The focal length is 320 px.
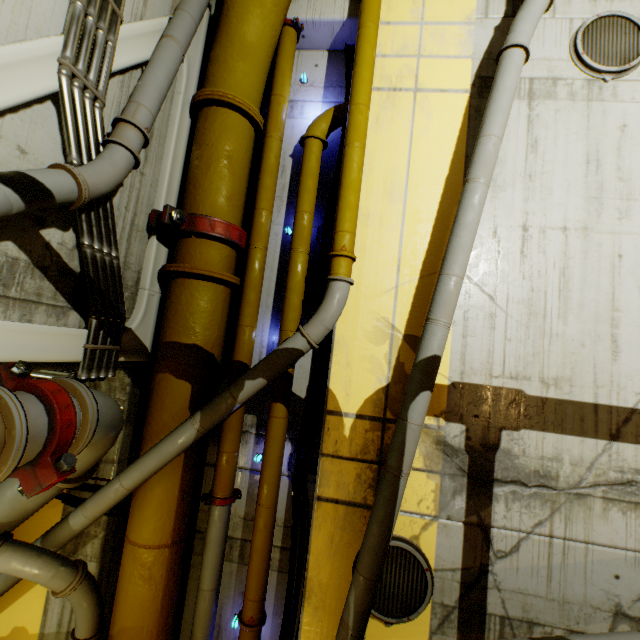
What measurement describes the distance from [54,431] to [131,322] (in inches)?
65.6

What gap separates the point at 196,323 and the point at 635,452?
192 inches

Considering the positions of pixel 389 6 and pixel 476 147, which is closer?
pixel 476 147

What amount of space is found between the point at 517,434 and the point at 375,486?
1623 millimetres

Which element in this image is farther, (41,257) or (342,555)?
(342,555)

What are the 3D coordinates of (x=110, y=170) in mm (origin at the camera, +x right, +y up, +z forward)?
(-1774, 1266, 2709)

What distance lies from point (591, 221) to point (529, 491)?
304 centimetres

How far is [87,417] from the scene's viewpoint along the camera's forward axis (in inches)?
95.1

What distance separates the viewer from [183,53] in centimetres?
350

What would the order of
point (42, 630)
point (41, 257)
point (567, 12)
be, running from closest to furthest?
point (41, 257), point (42, 630), point (567, 12)

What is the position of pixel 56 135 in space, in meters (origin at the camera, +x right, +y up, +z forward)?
(-2.14, 1.50, 2.60)

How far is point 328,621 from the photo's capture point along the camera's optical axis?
11.1 feet

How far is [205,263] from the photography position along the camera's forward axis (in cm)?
378

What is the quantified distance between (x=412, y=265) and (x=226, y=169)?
100 inches

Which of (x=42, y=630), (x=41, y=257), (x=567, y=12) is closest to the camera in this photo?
(x=41, y=257)

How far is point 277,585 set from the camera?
391 centimetres

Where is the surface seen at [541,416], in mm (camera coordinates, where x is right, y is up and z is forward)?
(2370, -1032, 3424)

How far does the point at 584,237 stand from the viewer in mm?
3596

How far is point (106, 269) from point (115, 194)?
0.81 meters

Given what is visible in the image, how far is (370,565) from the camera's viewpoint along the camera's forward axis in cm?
300

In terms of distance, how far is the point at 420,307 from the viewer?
3.69m

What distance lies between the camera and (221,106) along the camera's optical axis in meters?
3.95

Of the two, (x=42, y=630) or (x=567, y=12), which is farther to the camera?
(x=567, y=12)
